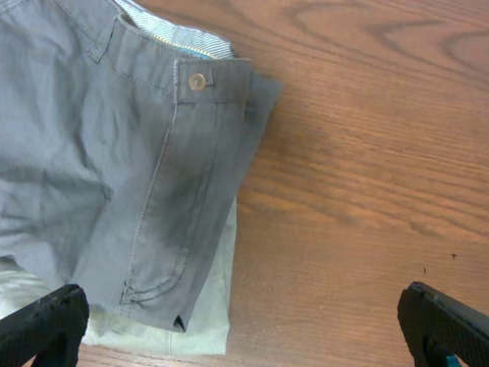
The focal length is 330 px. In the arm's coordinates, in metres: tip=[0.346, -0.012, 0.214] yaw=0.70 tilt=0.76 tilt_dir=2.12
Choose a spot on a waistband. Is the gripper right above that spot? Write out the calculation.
Waistband: pixel (130, 35)
Where the gripper would land: (211, 290)
Error right in the image ~ -0.074 m
Error up in the image ~ 0.194 m
Image right, in the arm's axes = (cos(yaw), sin(yaw)) = (cos(0.70), sin(0.70)) = (0.765, 0.644)
Image up, in the arm's axes = (-sin(yaw), cos(yaw)) = (-0.644, 0.765)
Move = error right * image right + error up * image up = -0.074 * (0.765, 0.644) + 0.194 * (-0.644, 0.765) = (-0.182, 0.101) m
Target = tip + move = (0.346, -0.012) + (-0.182, 0.101) = (0.164, 0.089) m
Length of the move = sqrt((-0.182)**2 + 0.101**2) = 0.208 m
Lined up (within 0.02 m)? 0.208 >= 0.02, so no
